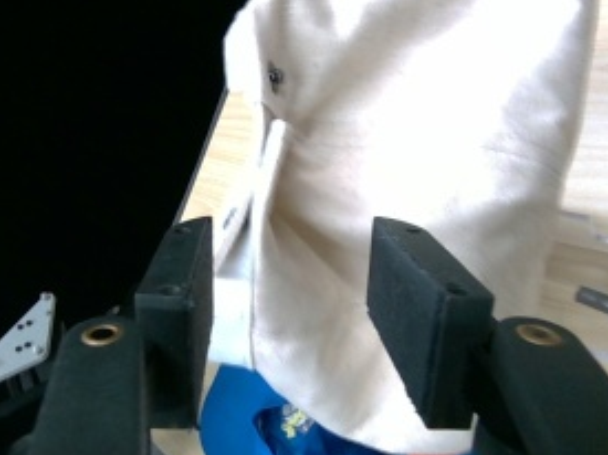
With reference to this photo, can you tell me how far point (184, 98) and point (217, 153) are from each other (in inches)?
28.71

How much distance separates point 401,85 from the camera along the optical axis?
165mm

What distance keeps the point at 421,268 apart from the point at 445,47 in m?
0.11

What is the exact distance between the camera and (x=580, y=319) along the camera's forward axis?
30.6 centimetres

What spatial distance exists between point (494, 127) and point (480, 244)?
38 millimetres

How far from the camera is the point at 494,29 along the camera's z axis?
0.16 m

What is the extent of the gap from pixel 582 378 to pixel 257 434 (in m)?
0.37

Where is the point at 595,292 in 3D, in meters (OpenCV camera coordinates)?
(0.172, 0.039, 0.305)

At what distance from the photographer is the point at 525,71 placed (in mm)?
158

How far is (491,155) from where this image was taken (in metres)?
0.16

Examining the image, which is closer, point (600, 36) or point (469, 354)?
point (469, 354)

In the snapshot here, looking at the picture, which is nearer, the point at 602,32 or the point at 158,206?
the point at 602,32

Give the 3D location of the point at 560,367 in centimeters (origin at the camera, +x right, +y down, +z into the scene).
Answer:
(3.3, 1.8, 6.7)

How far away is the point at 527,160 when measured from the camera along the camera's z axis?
16.1 centimetres

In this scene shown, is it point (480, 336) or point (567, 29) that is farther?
point (567, 29)

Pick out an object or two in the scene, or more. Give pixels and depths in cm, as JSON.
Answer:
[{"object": "white cap", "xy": [412, 104], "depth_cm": 16.6}]

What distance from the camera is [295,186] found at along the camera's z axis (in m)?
0.17

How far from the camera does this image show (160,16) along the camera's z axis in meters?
1.12
